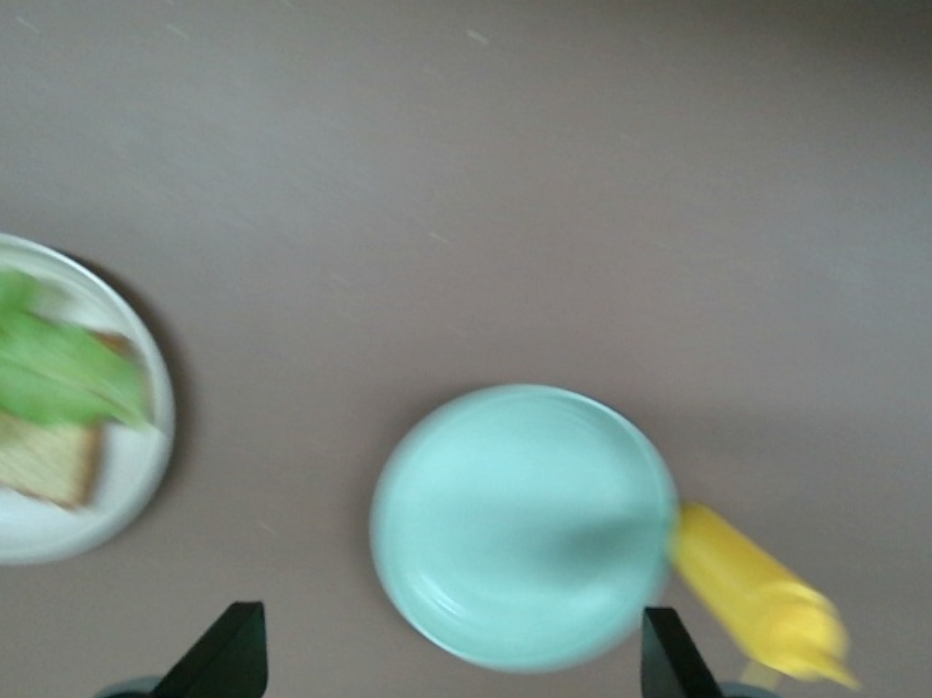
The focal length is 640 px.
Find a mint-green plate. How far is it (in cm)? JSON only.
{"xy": [522, 528], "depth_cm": 45.1}
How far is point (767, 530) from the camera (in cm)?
47.4
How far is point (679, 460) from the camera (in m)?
0.46
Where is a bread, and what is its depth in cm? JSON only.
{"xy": [35, 460], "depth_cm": 39.7}
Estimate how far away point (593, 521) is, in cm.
45.4
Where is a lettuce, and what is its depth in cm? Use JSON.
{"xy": [43, 361], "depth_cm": 37.7}
